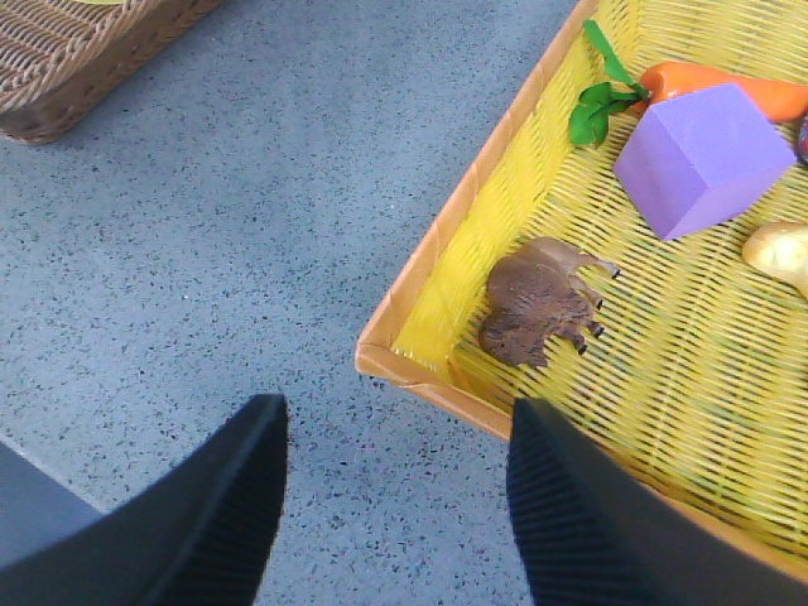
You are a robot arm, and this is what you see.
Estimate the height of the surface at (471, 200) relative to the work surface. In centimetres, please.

7.0 cm

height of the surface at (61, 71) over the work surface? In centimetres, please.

4.2 cm

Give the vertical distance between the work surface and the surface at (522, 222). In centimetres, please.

1.7 cm

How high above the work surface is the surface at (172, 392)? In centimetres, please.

0.0 cm

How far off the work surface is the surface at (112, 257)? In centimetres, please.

0.0 cm

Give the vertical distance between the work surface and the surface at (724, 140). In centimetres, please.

6.3 cm

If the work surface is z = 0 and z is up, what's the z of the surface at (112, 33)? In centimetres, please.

4.3 cm

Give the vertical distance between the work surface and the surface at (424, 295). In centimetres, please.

6.6 cm

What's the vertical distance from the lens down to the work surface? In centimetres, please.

30.9 cm

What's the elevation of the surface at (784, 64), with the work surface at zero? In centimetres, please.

2.2 cm

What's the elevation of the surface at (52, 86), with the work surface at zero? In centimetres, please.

3.8 cm

